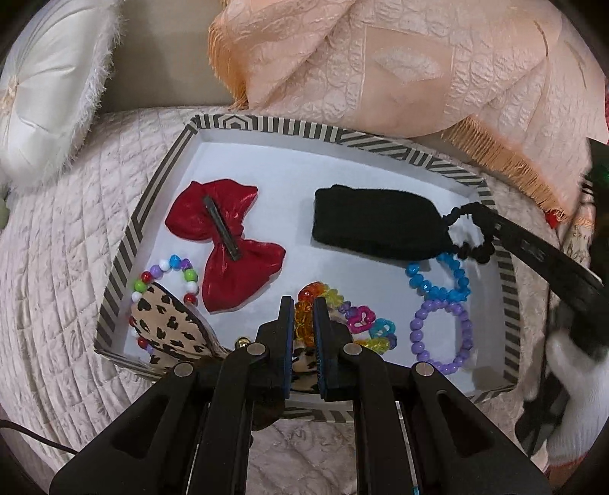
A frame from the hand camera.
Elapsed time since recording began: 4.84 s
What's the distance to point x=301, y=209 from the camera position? Looks like 19.6 centimetres.
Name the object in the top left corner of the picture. A white cushion with fuzzy trim
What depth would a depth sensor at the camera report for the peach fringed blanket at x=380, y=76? Roughly 19.7 centimetres.
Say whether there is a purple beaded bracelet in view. Yes, there is.
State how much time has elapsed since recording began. 4.84 s
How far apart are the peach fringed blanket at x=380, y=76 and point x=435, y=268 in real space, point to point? 21.1 centimetres or so.
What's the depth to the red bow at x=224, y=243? Somewhere near 15.5 centimetres.
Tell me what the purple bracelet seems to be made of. It seems to be made of round, shiny plastic beads.
